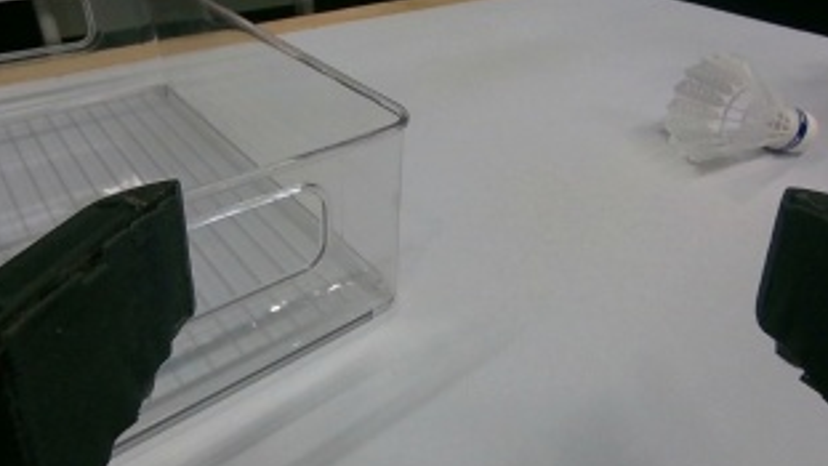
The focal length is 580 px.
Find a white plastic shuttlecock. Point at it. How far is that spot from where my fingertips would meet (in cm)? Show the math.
Where the fingertips would meet: pixel (470, 222), depth ≈ 11.4 cm
White plastic shuttlecock: pixel (728, 118), depth ≈ 32.0 cm
Ahead = object depth - fingertip depth = 32.0 - 11.4 = 20.6 cm
Right of the fingertips ≈ 16.1 cm
Down from the fingertips ≈ -4.4 cm
Total distance = sqrt(ahead^2 + right^2 + down^2) = sqrt(20.6^2 + 16.1^2 + (-4.4)^2) = 26.5 cm
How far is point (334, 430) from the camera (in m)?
0.174
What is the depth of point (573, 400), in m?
0.187
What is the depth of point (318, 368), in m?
0.193
